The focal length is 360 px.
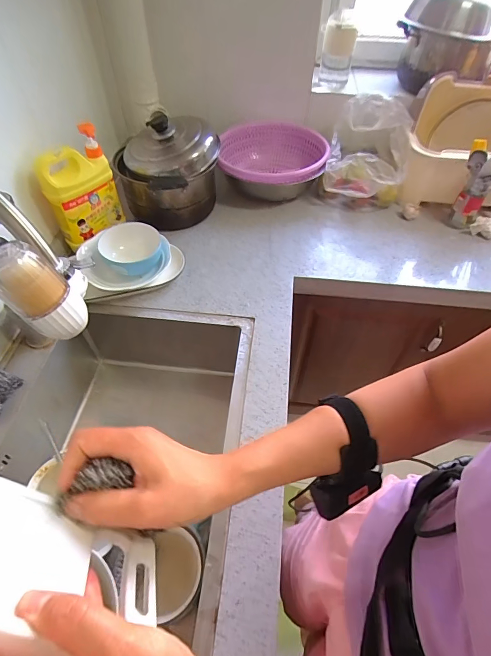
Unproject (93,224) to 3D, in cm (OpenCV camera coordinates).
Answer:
(-33.7, -22.8, 80.0)

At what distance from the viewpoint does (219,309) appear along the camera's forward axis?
2.451ft

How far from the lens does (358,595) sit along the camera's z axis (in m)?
0.337

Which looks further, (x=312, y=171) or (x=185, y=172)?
(x=312, y=171)

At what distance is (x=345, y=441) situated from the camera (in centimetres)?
31.8

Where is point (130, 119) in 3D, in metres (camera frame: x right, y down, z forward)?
(-0.324, -0.587, 1.018)

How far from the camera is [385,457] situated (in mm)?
341

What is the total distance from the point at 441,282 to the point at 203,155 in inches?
30.75

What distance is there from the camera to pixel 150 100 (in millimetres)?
954

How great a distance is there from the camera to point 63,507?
0.872 ft

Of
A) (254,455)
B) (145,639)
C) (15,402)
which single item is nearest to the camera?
(145,639)

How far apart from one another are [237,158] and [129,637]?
110.7 centimetres

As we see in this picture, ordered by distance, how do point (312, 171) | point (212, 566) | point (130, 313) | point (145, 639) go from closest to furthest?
point (145, 639)
point (212, 566)
point (130, 313)
point (312, 171)

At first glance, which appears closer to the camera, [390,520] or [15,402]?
[390,520]

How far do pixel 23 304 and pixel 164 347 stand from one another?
0.442 metres

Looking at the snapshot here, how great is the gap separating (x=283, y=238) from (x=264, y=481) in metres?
0.685

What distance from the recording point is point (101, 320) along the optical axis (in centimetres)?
75.2

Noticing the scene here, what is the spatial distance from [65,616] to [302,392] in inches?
43.85

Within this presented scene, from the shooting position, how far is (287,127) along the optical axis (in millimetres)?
1057

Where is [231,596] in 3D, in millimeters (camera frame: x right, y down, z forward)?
(-18, 336, 454)

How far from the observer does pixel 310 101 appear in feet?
3.639

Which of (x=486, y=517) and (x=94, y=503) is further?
(x=94, y=503)

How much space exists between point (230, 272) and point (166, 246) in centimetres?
15.1
